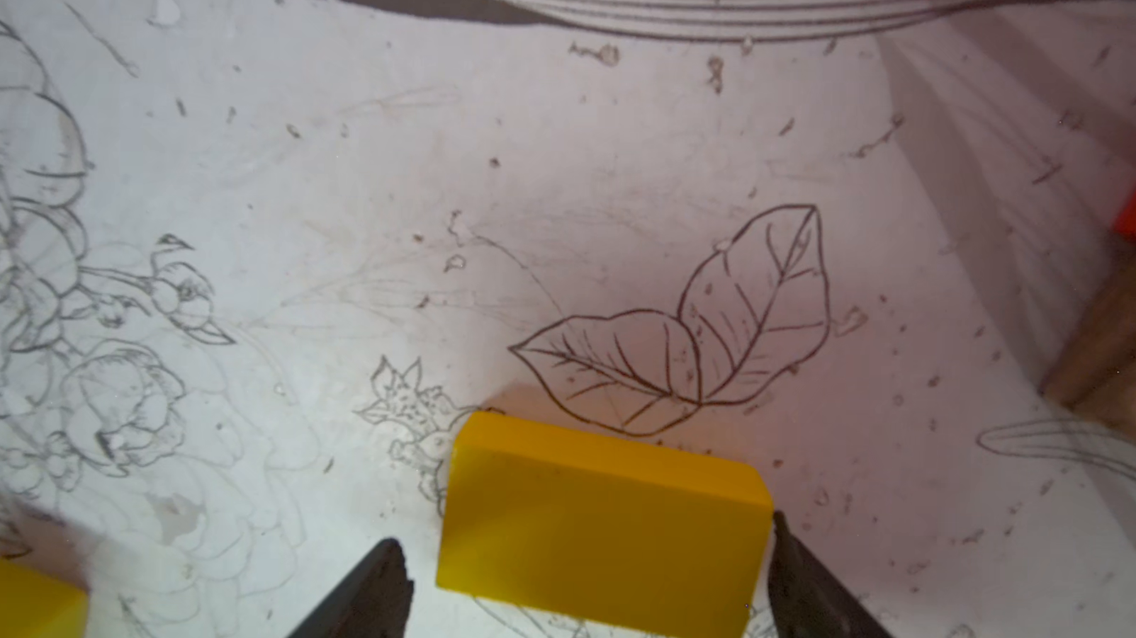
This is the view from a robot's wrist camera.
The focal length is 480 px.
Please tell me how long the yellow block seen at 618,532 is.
0.060 m.
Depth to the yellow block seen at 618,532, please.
0.089 m.
